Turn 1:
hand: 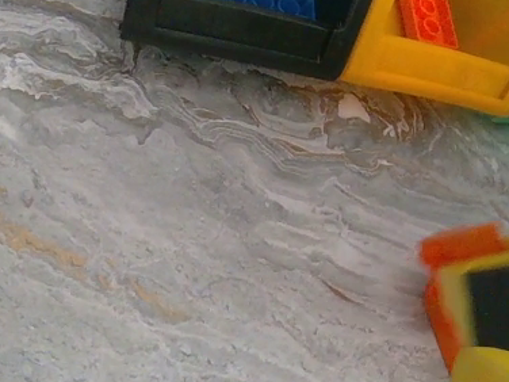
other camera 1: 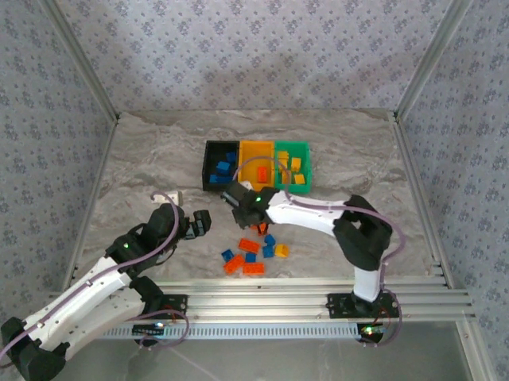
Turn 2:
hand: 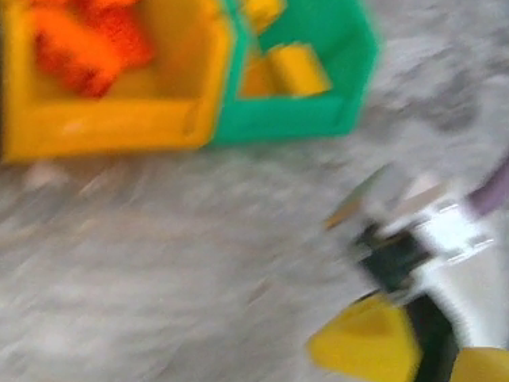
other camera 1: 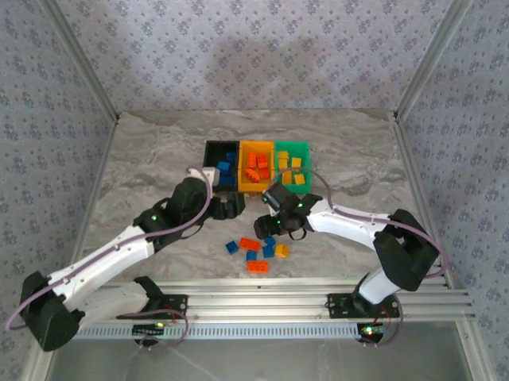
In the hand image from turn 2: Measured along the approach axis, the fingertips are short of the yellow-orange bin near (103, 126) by 198 mm.
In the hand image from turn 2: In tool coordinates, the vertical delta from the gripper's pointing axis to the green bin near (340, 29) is 7 mm up.
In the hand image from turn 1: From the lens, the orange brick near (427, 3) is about 348 mm away.
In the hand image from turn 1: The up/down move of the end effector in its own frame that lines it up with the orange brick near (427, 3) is 26 mm up.
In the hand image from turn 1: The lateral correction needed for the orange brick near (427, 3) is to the right.
